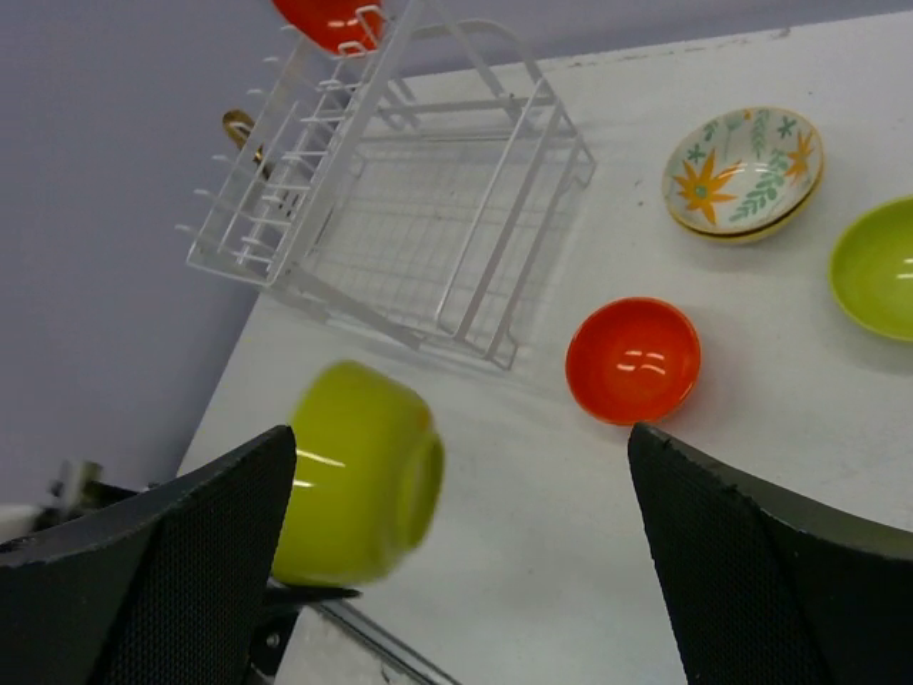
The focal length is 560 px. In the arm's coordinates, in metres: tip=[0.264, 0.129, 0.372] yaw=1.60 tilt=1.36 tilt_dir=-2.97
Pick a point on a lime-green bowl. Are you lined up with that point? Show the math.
Lime-green bowl: pixel (873, 256)
Going straight down, the gripper lands at: (722, 544)
Offset right in the image ≈ 0.148 m
Offset up in the image ≈ 0.190 m
Image right, in the arm's axes = (cos(yaw), sin(yaw)) = (cos(1.60), sin(1.60)) = (-0.029, 1.000)
Image up, in the arm's axes = (-sin(yaw), cos(yaw)) = (-1.000, -0.029)
Move = offset right × image right + offset up × image up = 0.148 × (-0.029, 1.000) + 0.190 × (-1.000, -0.029) = (-0.194, 0.142) m
New position = tip + move = (0.264, 0.129) + (-0.194, 0.142) = (0.070, 0.271) m
Distance to move = √((-0.194)² + 0.142²) = 0.240 m
Lined up (within 0.02 m)? 0.240 ≥ 0.02, so no
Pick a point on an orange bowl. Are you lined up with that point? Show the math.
Orange bowl: pixel (632, 364)
Going straight down, the gripper lands at: (722, 544)
Offset right in the image ≈ -0.043 m
Offset up in the image ≈ 0.150 m
Image right, in the arm's axes = (cos(yaw), sin(yaw)) = (cos(1.60), sin(1.60)) = (-0.029, 1.000)
Image up, in the arm's axes = (-sin(yaw), cos(yaw)) = (-1.000, -0.029)
Move = offset right × image right + offset up × image up = -0.043 × (-0.029, 1.000) + 0.150 × (-1.000, -0.029) = (-0.149, -0.047) m
New position = tip + move = (0.264, 0.129) + (-0.149, -0.047) = (0.115, 0.082) m
Distance to move = √((-0.149)² + (-0.047)²) = 0.156 m
Lined up (within 0.02 m)? 0.156 ≥ 0.02, so no
